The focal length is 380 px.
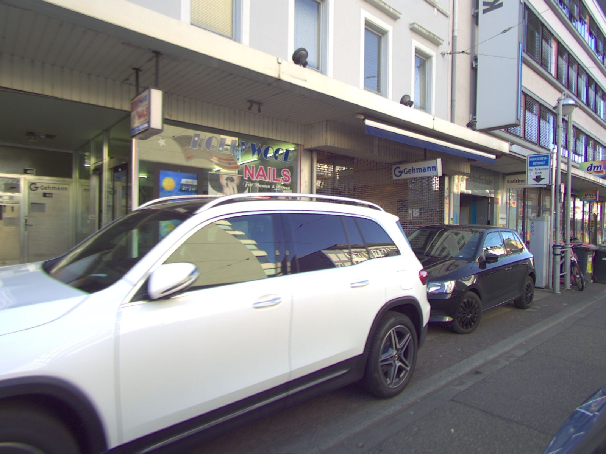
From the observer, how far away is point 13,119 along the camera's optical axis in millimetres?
6186

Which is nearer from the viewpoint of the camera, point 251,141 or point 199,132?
point 199,132

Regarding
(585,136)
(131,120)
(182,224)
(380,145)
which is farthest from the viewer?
(585,136)

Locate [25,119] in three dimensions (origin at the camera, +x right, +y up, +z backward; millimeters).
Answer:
(-4737, 1762, -6186)

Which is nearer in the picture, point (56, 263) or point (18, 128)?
point (56, 263)

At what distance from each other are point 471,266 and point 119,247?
484cm

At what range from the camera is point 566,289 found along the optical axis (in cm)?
889

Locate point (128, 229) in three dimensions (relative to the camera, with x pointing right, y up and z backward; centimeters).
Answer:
(-114, -2, -240)

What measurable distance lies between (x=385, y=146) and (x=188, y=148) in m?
4.68

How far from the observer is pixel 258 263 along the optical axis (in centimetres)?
424

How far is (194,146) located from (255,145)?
4.20 ft

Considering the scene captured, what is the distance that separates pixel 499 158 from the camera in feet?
40.8

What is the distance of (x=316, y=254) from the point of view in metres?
3.29

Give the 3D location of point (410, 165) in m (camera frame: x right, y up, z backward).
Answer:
(2.66, 1.46, -9.46)

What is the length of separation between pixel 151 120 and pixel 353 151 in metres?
5.11

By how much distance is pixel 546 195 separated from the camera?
18.4 meters

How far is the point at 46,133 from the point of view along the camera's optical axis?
286 inches

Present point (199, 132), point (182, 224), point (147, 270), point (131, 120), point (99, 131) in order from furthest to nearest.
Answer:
point (99, 131) > point (199, 132) > point (131, 120) > point (147, 270) > point (182, 224)

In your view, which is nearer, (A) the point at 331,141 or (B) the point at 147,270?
(B) the point at 147,270

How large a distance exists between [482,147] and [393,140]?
311 cm

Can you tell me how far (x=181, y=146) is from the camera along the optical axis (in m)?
6.24

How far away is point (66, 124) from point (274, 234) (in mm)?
5955

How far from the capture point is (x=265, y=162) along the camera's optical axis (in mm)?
9176
